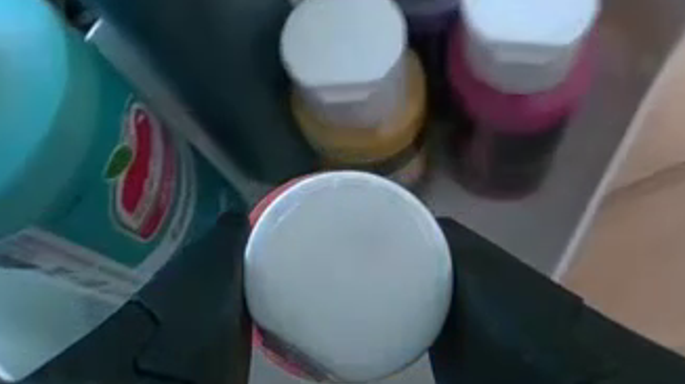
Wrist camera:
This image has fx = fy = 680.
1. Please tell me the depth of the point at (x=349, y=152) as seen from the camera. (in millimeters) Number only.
168
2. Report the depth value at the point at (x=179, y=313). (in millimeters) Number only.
72
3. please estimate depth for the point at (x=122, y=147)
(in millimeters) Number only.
129
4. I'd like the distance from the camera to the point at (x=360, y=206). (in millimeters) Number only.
89
